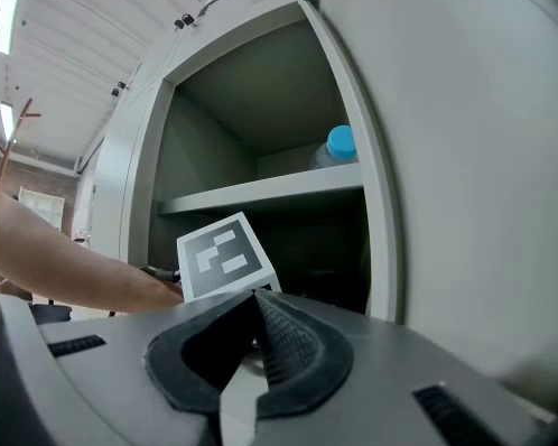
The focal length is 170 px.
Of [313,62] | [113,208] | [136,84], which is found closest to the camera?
[113,208]

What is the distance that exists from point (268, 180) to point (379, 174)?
0.341ft

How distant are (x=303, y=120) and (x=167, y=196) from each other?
0.360 m

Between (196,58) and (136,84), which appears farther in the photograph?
(136,84)

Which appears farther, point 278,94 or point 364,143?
point 278,94

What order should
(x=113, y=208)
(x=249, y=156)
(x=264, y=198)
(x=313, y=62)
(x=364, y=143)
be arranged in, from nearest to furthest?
(x=364, y=143) < (x=264, y=198) < (x=113, y=208) < (x=313, y=62) < (x=249, y=156)

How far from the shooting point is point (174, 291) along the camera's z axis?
14.4 centimetres

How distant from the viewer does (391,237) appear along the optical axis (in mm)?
72

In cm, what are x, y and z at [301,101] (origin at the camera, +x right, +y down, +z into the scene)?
(5.7, -26.2, 31.7)

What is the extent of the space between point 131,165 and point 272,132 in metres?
0.361

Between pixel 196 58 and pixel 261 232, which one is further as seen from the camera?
pixel 261 232

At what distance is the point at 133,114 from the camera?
20.9cm

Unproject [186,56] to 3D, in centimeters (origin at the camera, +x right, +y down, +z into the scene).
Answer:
(-13.5, -25.8, 16.5)

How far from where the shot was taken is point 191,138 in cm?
28.4

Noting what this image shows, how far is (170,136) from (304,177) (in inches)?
10.14

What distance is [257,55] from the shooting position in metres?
0.193

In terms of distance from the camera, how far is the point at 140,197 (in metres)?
0.174

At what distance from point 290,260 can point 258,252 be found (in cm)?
40.5

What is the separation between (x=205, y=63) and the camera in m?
0.175

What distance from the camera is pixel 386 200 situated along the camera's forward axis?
7.4 centimetres

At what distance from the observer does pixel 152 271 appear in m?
0.137

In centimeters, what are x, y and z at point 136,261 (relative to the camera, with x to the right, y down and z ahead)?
(-17.5, 5.3, 16.5)

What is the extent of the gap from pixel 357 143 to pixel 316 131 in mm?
415
